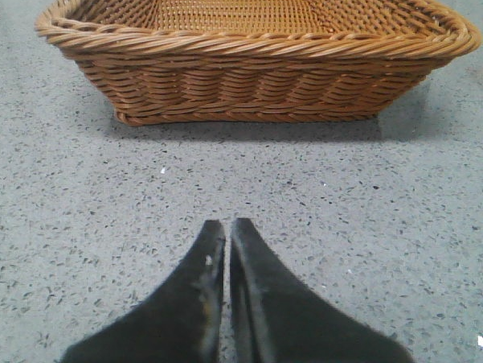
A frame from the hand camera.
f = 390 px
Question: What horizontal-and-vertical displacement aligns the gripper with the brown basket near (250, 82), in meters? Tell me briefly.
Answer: Correction is 0.016 metres right and 0.031 metres up.

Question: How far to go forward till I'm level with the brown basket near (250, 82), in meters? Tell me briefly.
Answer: Approx. 0.127 metres.

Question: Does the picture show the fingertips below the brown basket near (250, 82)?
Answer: Yes.

